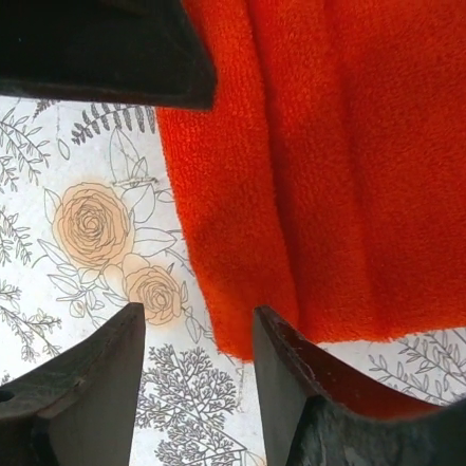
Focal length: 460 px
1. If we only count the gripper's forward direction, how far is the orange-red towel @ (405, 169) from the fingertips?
29 millimetres
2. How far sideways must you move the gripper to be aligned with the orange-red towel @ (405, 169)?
right by 64 millimetres
